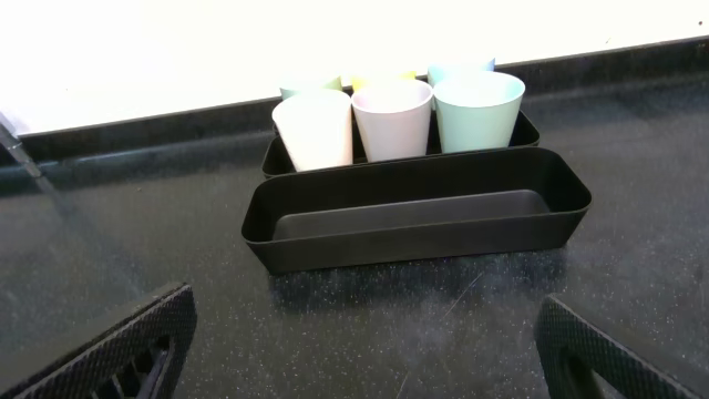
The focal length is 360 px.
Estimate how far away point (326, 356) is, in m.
0.238
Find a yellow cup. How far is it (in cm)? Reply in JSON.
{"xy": [362, 79], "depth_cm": 39.7}
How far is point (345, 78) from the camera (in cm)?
47.1
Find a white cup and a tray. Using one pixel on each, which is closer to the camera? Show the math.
White cup: pixel (311, 115), depth: about 36.5 cm
Tray: pixel (491, 201), depth: about 32.7 cm
Compare the depths: 32.7 < 36.5
Closer to the camera: tray
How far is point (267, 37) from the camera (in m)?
0.466
